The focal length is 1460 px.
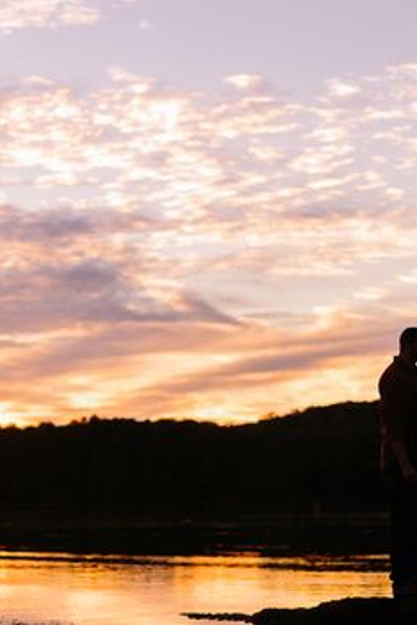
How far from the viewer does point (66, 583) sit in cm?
1531

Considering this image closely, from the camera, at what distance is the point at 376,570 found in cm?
1658

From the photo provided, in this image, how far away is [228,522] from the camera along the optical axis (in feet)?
111

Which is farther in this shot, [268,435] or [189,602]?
[268,435]

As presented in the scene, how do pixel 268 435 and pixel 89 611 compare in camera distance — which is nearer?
pixel 89 611

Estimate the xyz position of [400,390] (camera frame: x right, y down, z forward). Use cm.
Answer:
(145, 60, 1104)

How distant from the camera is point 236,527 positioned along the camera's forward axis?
1198 inches

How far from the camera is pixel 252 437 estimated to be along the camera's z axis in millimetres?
77510

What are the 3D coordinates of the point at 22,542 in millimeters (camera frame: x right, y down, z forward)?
(-3063, 3785, 23898)

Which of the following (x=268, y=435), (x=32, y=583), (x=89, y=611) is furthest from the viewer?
(x=268, y=435)

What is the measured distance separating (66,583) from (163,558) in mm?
4131

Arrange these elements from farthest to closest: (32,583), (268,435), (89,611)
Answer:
(268,435) > (32,583) > (89,611)

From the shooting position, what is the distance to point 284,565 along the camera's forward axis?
58.4 feet

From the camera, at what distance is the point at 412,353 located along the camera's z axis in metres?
11.2

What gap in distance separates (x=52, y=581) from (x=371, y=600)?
567 centimetres

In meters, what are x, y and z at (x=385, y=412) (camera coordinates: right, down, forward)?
(1.35, 0.76, 11.06)

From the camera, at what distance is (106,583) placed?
50.3ft

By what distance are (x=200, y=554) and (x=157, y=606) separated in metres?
7.47

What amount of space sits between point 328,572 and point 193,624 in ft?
17.6

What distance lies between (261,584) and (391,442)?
4.48 m

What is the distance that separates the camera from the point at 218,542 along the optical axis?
2381cm

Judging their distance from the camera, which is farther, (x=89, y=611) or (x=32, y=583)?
(x=32, y=583)

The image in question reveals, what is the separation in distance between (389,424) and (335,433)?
60.5m
